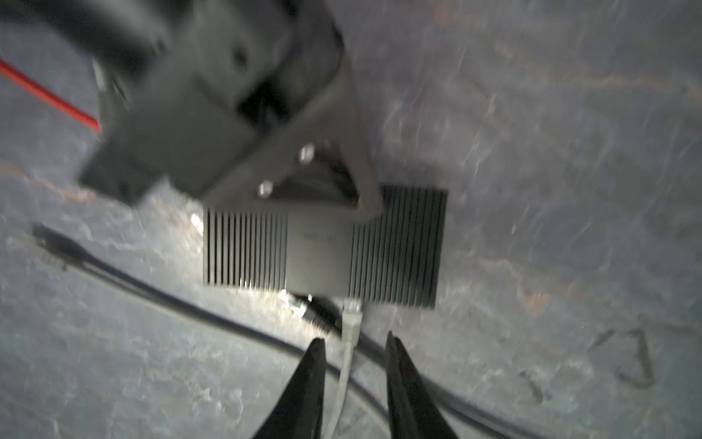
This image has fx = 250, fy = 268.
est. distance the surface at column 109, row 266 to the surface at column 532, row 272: 11.8 inches
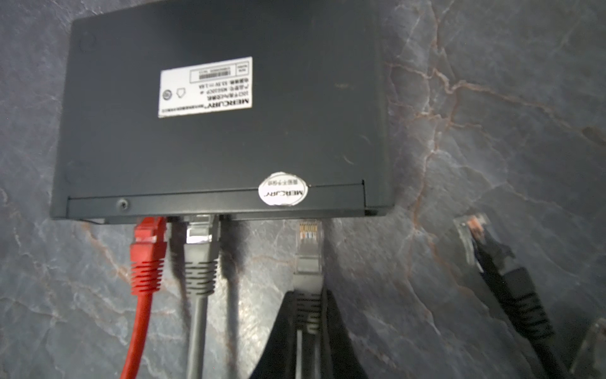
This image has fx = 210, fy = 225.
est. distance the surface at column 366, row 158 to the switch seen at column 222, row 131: 2.5 inches
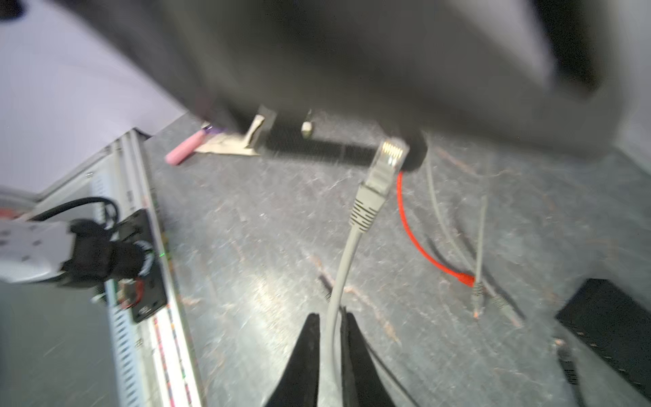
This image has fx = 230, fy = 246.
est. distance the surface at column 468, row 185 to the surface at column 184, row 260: 20.0 inches
